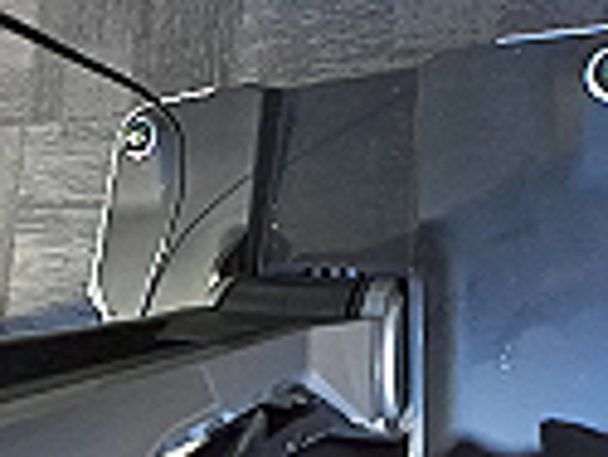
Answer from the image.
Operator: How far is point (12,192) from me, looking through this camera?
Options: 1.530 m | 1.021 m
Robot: 1.021 m
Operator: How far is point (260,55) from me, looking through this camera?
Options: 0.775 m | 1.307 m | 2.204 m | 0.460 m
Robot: 0.775 m
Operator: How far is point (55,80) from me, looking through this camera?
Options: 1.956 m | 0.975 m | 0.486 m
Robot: 0.975 m
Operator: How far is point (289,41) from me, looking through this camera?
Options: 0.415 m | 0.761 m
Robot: 0.761 m
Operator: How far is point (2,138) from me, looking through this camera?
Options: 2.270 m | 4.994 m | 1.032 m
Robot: 1.032 m
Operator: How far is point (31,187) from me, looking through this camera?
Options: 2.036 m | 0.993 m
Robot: 0.993 m
